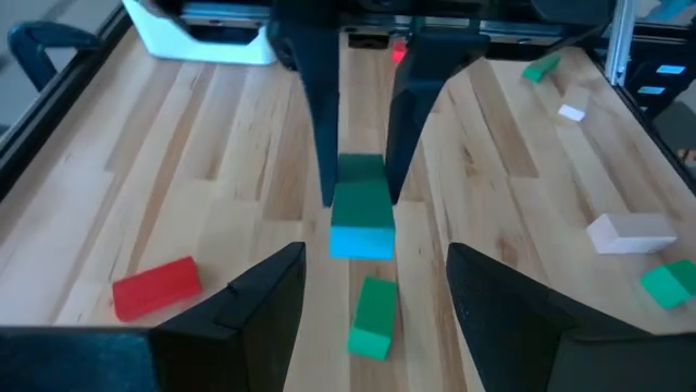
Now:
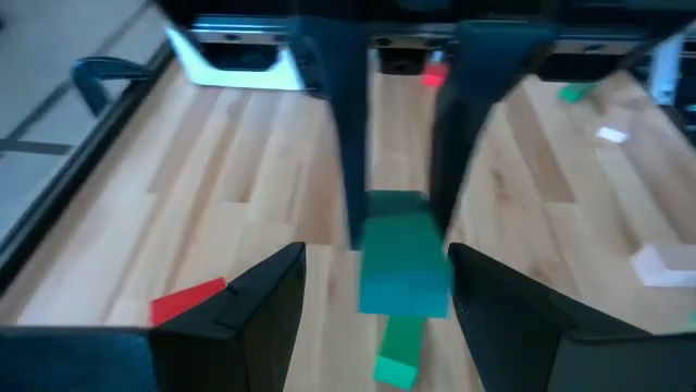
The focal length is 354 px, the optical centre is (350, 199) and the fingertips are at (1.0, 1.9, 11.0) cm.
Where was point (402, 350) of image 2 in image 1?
[377, 320]
